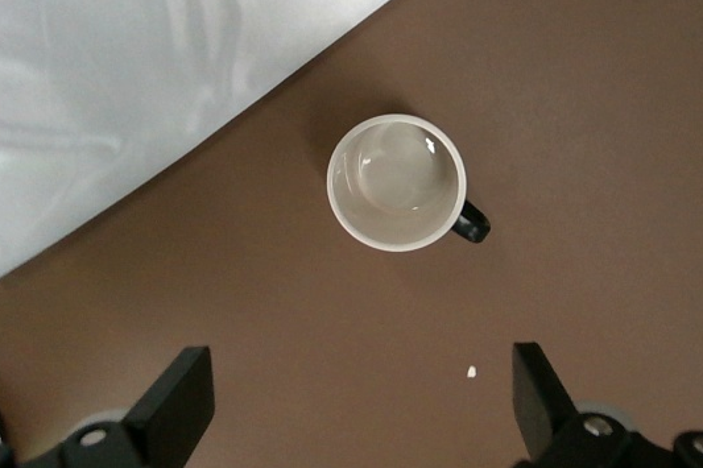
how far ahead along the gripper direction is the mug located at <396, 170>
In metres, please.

Approx. 0.271 m

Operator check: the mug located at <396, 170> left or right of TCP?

Right

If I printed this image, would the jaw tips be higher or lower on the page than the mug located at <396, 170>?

Lower

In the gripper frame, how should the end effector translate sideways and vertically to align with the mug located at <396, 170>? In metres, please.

0.012 m right, 0.024 m up

